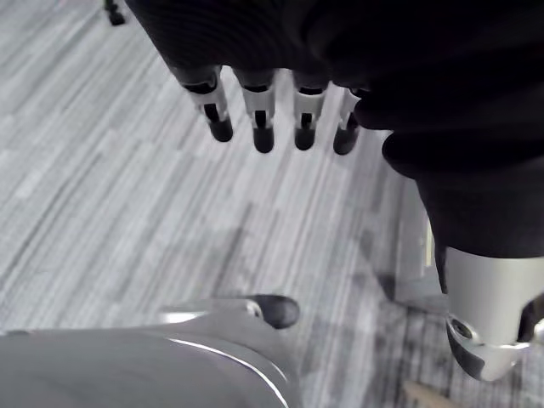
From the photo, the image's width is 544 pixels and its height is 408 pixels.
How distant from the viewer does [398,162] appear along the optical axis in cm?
6.6

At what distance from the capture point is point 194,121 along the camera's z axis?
712 millimetres

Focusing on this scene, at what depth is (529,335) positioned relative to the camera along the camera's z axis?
0.266ft

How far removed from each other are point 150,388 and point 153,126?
715 millimetres

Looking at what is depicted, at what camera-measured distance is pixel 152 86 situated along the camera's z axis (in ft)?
2.48

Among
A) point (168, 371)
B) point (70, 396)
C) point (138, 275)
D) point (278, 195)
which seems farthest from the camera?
point (278, 195)

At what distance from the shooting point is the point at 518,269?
0.205ft

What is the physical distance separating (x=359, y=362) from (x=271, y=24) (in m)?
0.58

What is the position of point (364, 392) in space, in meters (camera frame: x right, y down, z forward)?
(0.160, 0.347, 0.491)

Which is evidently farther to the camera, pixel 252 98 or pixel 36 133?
pixel 36 133

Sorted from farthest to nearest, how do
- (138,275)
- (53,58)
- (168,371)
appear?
1. (53,58)
2. (138,275)
3. (168,371)

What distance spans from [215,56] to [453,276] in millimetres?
102

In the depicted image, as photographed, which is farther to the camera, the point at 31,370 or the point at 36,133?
the point at 36,133

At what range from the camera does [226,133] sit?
16.7 cm

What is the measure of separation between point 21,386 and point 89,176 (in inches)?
25.71

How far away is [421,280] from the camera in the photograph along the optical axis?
0.46 meters

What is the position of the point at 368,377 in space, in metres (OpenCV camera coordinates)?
(0.171, 0.326, 0.500)

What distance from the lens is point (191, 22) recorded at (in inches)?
2.86

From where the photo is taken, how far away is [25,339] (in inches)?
5.37

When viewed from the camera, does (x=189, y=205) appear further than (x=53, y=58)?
No

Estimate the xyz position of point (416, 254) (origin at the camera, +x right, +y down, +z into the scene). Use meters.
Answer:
(0.265, 0.086, 0.503)

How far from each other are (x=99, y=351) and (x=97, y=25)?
3.674ft

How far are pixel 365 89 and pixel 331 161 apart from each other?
647 millimetres
